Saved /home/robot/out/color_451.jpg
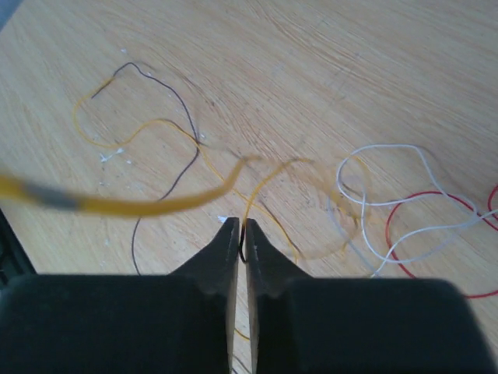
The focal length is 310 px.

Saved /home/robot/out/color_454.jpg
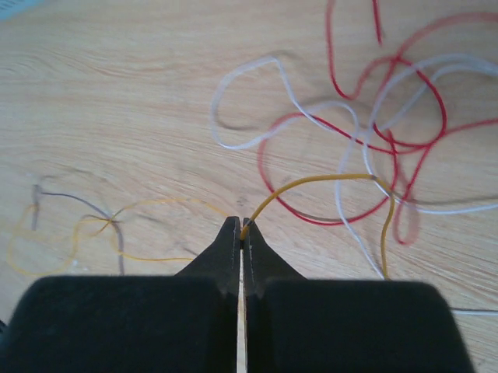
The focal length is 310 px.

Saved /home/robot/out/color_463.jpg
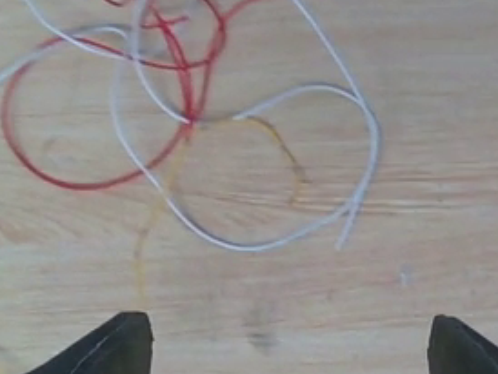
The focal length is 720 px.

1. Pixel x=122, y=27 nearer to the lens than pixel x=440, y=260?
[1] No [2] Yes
1
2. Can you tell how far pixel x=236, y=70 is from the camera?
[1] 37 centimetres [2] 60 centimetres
1
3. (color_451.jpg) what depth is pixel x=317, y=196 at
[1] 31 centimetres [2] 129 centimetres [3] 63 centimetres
1
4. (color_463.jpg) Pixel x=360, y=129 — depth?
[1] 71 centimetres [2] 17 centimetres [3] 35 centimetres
3
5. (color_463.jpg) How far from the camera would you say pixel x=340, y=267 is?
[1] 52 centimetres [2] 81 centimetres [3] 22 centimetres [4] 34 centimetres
4
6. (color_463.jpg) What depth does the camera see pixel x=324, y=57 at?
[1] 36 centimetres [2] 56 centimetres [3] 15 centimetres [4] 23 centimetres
1
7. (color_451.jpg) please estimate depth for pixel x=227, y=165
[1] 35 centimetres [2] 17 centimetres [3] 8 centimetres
1
